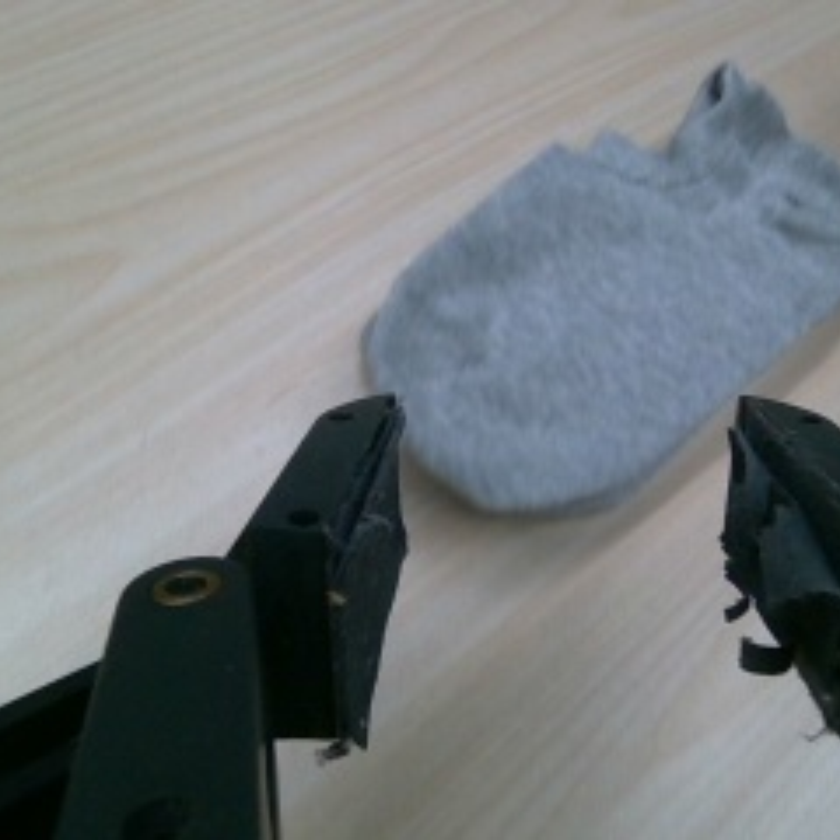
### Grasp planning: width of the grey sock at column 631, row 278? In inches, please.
3.1 inches

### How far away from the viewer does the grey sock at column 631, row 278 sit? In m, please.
0.195 metres

